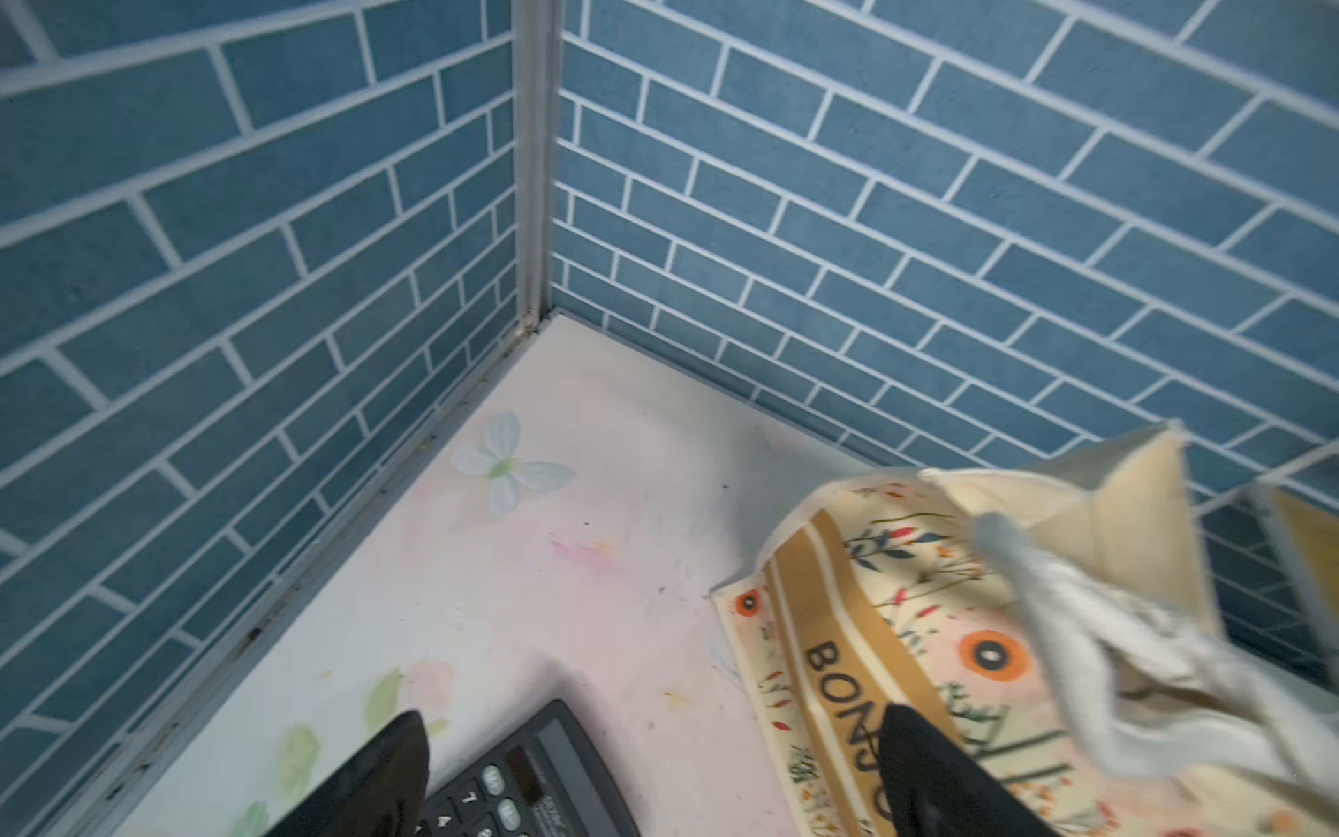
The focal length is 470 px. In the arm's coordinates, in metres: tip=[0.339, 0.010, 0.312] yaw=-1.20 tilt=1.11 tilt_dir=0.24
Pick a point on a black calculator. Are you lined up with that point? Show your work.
Black calculator: pixel (537, 789)
Where the gripper would land, going straight down: (537, 793)
Offset right in the image ≈ 0.000 m
Offset up in the image ≈ 0.002 m
Image right, in the arm's axes = (cos(yaw), sin(yaw)) = (cos(-1.20), sin(-1.20)) = (0.362, -0.932)
Image up, in the arm's axes = (-sin(yaw), cos(yaw)) = (0.932, 0.362)
Move = offset right · image right + offset up · image up = 0.000 · (0.362, -0.932) + 0.002 · (0.932, 0.362) = (0.002, 0.001) m
Target = tip + move = (0.339, 0.010) + (0.002, 0.001) = (0.341, 0.011) m
Distance to move = √(0.002² + 0.001²) = 0.002 m
Lined up (within 0.02 m)? 0.002 < 0.02, so yes
